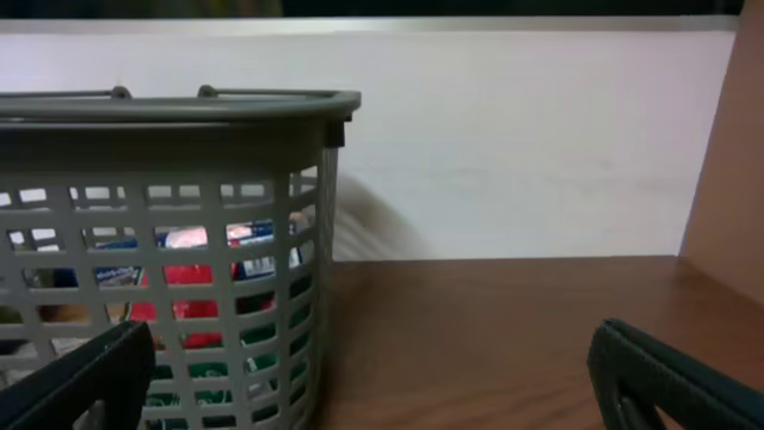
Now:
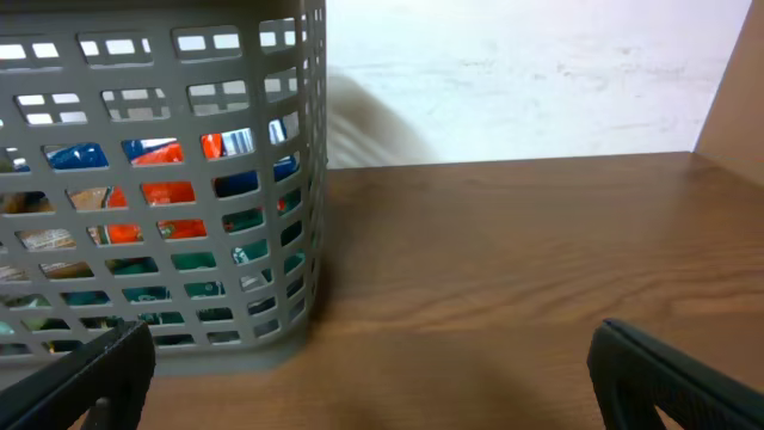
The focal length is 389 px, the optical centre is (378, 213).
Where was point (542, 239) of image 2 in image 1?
[537, 343]
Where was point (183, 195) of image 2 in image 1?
[207, 311]
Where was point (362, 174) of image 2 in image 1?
[363, 268]
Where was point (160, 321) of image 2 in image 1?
[163, 426]
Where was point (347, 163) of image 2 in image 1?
[349, 256]
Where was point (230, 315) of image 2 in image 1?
[234, 423]
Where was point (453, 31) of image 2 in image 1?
[450, 143]
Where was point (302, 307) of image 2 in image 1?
[303, 413]
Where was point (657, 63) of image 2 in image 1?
[636, 176]
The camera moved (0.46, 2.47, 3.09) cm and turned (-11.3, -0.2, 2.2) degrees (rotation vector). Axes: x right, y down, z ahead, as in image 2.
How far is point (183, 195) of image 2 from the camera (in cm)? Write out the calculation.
Match in image 1: (207, 311)
Lens distortion: small
Without the rotation = (207, 311) rotated by (11.3, 0.2, -2.2) degrees = (216, 238)
Shift in y = 238 − 195 = 43 px
Pixels from centre = 238 − 213 = 25 px
Depth = (focal length × move down − pixels from centre × move ahead) / shift = (389 × 2.47 − 25 × 3.09) / 43 = (960.83 − 77.25) / 43 = 883.58 / 43 = 20.5 cm
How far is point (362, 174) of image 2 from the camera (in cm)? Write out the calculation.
Match in image 1: (363, 268)
Lens distortion: small
Without the rotation = (363, 268) rotated by (11.3, 0.2, -2.2) degrees = (365, 191)
Shift in y = 191 − 174 = 17 px
Pixels from centre = 191 − 213 = -22 px
Depth = (focal length × move down − pixels from centre × move ahead) / shift = (389 × 2.47 − (-22) × 3.09) / 17 = (960.83 − (-67.98)) / 17 = 1028.81 / 17 = 60.5 cm
